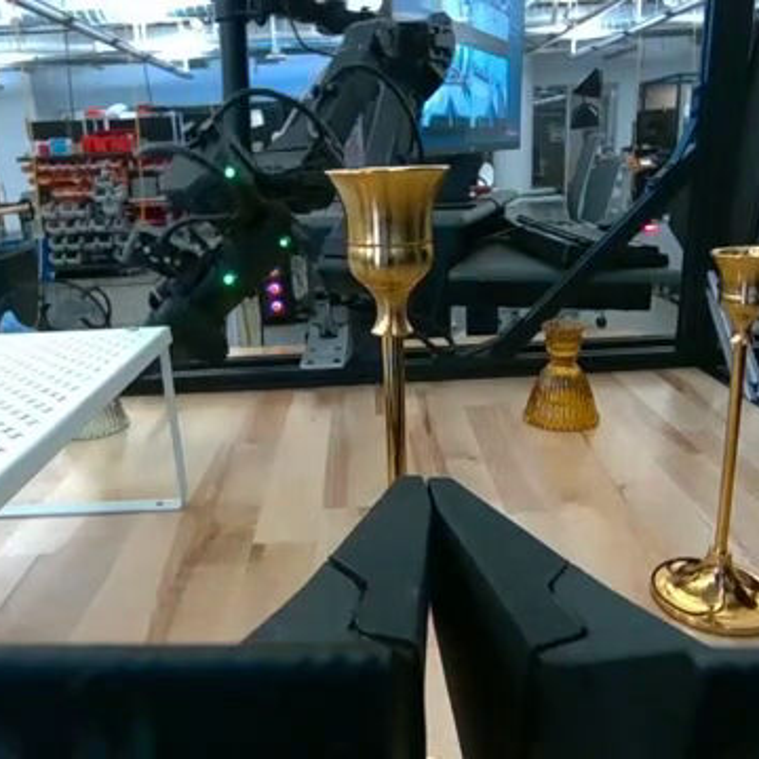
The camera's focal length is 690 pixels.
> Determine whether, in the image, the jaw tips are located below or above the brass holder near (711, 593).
above
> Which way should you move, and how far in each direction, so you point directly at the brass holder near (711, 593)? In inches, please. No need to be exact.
7 to the right, then 7 down
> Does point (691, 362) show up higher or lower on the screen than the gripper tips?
higher
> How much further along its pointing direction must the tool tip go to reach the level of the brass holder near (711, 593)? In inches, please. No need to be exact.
9
